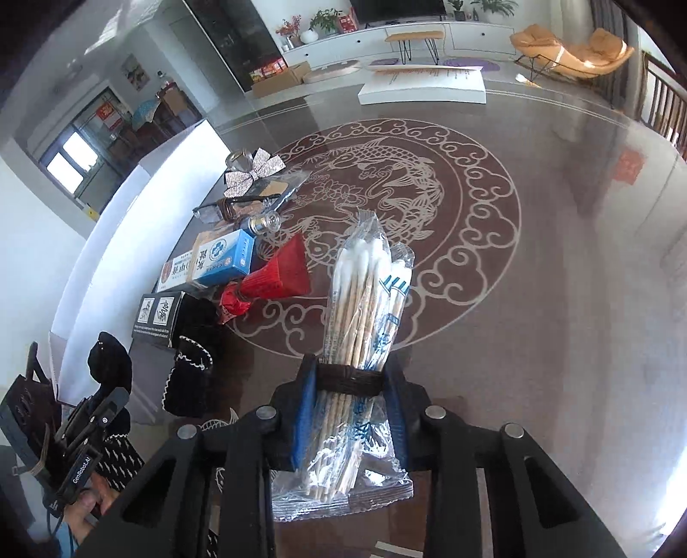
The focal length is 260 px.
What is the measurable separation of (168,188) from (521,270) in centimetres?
45.1

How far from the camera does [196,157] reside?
33.9cm

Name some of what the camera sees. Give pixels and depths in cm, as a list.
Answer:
- black box [157,313]: 22.8 cm
- glossy brown worktop [537,266]: 16.7 cm

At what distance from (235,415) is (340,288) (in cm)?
15.9

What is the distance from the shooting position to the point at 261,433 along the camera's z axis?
66 millimetres

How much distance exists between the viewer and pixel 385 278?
0.118 metres

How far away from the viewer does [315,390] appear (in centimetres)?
10.1

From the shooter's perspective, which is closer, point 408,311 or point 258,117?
point 408,311

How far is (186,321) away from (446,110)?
413 millimetres

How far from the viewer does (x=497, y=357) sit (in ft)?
0.502

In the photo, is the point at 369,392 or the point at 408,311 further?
the point at 408,311

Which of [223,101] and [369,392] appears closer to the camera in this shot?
[369,392]

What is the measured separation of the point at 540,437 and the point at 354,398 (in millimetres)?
133

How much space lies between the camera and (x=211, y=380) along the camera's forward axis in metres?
0.216

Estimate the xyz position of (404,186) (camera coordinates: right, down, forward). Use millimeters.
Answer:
(57, -108, 244)

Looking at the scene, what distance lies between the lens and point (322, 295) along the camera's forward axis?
0.217m

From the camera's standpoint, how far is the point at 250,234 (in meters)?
0.245

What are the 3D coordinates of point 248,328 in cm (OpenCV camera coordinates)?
(-9.0, 3.0, 22.7)
